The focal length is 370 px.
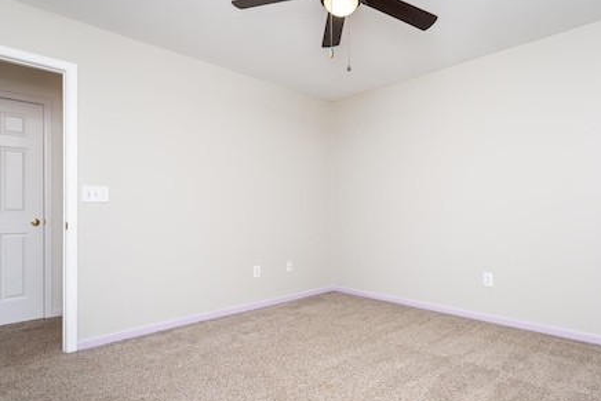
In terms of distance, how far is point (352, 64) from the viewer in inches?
134

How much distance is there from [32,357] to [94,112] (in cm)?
176

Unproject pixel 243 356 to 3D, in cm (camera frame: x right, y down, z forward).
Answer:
(-37, 107, 254)

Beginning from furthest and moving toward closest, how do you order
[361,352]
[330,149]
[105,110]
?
[330,149], [105,110], [361,352]

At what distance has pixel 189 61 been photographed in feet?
11.3

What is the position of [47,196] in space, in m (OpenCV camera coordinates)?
(-2.34, -0.03, 3.75)

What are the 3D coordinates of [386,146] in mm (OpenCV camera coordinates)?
(977, -593, 3979)

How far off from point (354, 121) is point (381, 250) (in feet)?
5.11

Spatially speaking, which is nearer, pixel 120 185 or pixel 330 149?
pixel 120 185

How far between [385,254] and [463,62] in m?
2.09

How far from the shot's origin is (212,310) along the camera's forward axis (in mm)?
3515

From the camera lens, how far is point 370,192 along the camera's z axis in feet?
13.6

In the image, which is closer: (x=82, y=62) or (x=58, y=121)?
(x=82, y=62)

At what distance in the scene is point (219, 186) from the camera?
11.9 feet

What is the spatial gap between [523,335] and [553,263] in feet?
2.03

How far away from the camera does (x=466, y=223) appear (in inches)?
128

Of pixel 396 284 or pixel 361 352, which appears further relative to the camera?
pixel 396 284

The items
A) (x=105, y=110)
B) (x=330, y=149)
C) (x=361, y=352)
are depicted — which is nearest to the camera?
(x=361, y=352)

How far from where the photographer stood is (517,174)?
2903 mm

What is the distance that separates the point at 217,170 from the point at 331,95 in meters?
1.71

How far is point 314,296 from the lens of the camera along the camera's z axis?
4.22m

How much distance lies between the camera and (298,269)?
423cm

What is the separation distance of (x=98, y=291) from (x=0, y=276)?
123 cm
